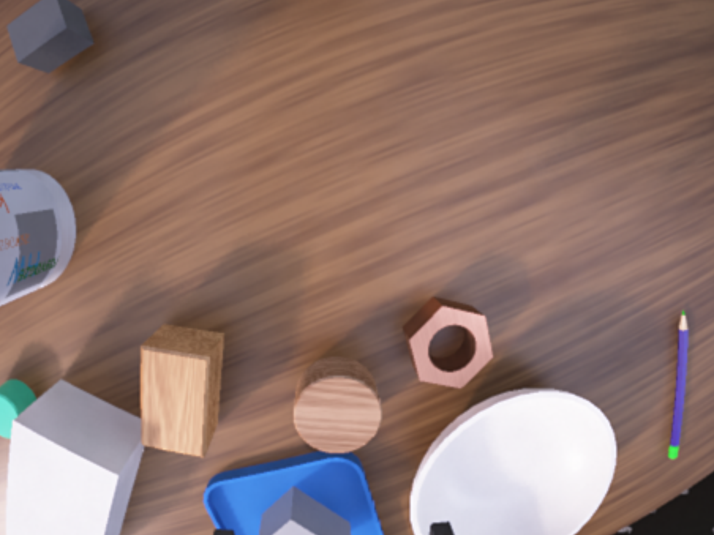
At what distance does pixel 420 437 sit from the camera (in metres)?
0.25

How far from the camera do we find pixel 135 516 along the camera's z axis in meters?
0.25

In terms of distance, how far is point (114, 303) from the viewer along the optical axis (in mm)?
223

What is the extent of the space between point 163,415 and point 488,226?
7.28 inches

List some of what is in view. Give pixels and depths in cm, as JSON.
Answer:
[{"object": "nut", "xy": [458, 360], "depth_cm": 23.2}, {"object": "tray", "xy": [334, 491], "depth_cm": 24.9}, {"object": "block", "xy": [180, 389], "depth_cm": 19.6}, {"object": "bowl", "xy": [515, 475], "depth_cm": 25.6}, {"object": "cylinder", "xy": [337, 404], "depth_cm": 21.4}]

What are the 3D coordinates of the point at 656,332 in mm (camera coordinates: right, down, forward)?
(190, 37, 252)

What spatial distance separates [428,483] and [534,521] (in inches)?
3.25

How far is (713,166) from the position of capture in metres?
0.24

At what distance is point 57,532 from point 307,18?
0.987ft

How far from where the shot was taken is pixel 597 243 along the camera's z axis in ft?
0.78

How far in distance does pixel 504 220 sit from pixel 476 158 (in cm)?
3.5

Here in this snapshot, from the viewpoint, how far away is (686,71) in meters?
0.22

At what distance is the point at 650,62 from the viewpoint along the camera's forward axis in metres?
0.22

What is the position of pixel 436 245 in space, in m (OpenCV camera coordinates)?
(0.040, -0.011, 0.231)

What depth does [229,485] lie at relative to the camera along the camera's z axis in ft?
0.80
